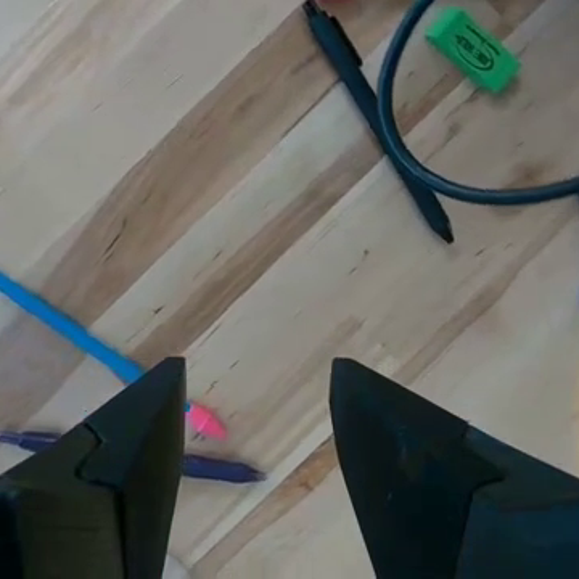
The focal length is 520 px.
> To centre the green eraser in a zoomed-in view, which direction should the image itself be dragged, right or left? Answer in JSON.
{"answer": "left"}
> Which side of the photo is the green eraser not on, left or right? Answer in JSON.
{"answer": "left"}
